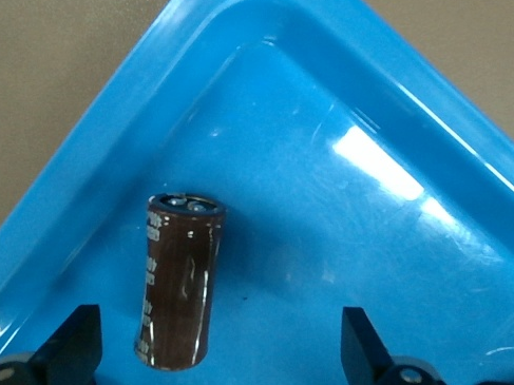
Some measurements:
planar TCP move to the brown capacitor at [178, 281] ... 0.01 m left, 0.03 m up
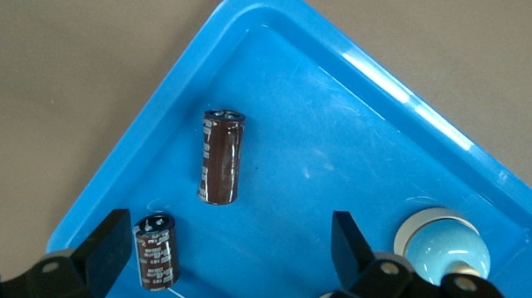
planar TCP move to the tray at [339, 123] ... 0.07 m right, 0.04 m up
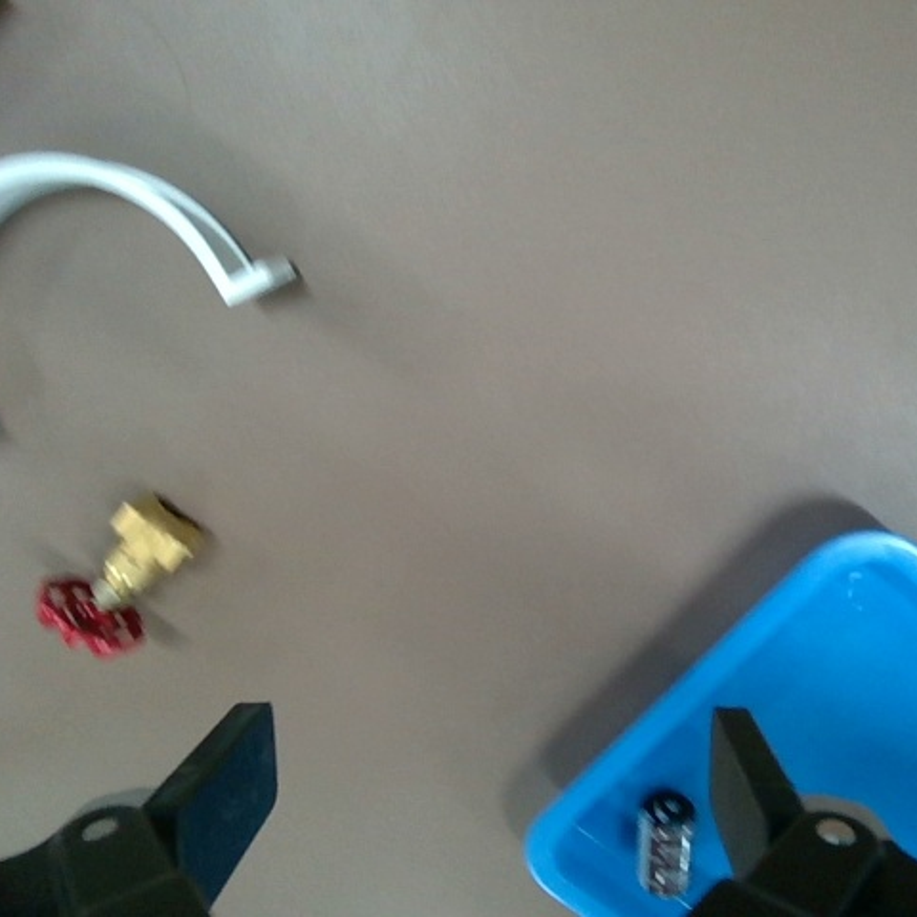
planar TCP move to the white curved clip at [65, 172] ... 0.19 m left, 0.17 m up
